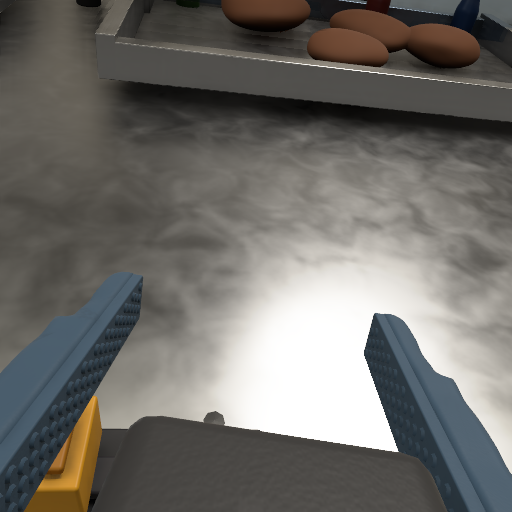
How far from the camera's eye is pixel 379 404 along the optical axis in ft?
1.248

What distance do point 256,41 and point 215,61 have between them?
0.290 metres

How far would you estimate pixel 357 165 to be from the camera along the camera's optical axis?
2.252ft

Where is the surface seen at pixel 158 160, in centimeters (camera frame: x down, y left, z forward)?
(-12.5, 12.8, 62.1)

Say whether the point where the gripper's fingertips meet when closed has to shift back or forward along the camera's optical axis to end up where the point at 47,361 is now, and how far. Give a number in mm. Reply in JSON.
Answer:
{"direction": "back", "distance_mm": 61}

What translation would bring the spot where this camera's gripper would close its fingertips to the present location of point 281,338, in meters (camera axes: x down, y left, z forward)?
(0.052, -0.023, 0.252)

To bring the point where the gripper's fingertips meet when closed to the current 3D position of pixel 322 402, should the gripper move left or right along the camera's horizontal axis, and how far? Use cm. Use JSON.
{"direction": "right", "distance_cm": 5.3}

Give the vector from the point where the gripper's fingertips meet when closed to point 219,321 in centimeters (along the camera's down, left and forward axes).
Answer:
(3.8, 3.3, 25.7)

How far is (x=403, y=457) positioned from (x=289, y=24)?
105.6cm

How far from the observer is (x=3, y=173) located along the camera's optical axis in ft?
1.811

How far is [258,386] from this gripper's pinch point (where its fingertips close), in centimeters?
22.6

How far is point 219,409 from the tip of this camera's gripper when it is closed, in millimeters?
214

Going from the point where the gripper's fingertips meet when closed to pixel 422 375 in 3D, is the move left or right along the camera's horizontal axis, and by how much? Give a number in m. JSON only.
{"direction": "right", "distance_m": 0.045}

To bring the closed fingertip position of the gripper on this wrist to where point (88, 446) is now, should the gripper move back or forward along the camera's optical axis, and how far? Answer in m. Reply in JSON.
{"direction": "forward", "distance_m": 0.076}

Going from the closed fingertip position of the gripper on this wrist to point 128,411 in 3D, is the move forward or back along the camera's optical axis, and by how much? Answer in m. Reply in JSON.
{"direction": "forward", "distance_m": 0.179}

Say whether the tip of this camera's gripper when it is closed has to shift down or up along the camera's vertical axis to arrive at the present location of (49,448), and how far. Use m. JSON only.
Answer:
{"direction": "down", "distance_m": 0.019}

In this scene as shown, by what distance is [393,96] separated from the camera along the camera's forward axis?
795 mm

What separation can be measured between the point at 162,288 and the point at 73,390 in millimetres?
343

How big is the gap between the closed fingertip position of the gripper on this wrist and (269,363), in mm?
240

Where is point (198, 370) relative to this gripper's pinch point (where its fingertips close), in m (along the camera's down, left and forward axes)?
(0.071, 0.046, 0.214)
